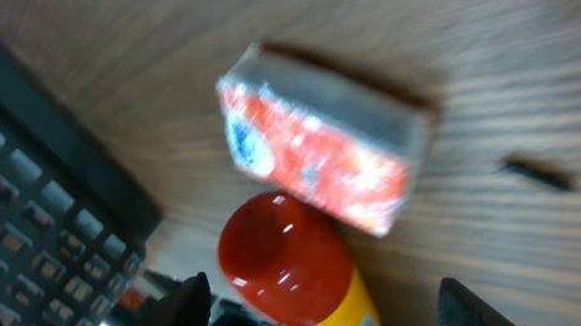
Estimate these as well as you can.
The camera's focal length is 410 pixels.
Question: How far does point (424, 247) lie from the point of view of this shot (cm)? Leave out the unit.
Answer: 20

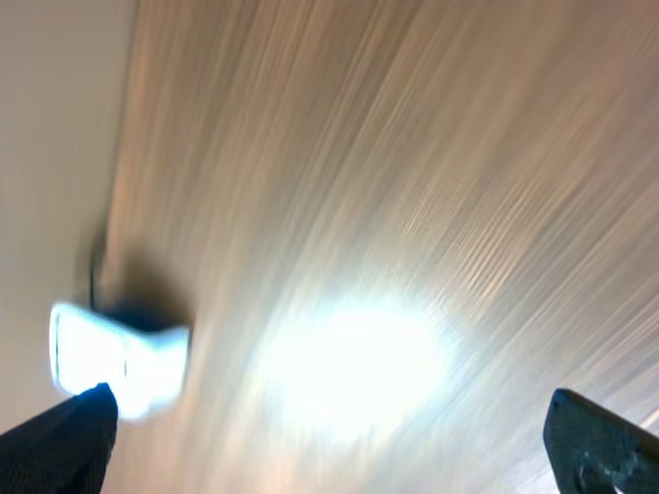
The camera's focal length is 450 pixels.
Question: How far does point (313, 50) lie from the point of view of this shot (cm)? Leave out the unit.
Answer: 33

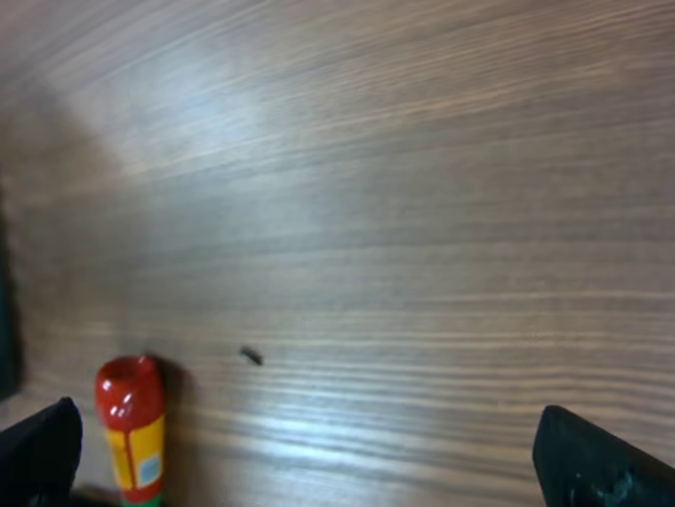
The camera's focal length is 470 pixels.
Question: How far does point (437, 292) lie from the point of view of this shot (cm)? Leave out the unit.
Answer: 33

